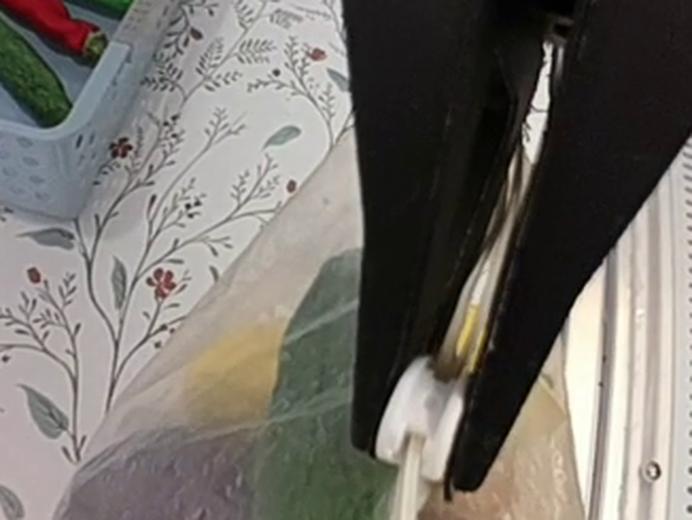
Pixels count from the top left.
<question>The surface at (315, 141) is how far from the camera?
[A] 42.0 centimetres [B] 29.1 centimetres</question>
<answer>[A]</answer>
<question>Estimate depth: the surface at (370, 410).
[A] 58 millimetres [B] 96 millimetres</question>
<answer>[B]</answer>
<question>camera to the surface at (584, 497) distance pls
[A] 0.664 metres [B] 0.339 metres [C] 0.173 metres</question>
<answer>[B]</answer>
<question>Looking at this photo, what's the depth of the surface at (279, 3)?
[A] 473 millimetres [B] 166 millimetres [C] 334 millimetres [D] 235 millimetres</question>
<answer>[A]</answer>
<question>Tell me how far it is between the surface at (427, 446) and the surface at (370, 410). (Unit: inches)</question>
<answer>0.4 inches</answer>
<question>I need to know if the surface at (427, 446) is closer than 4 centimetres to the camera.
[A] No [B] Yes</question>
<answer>[A]</answer>
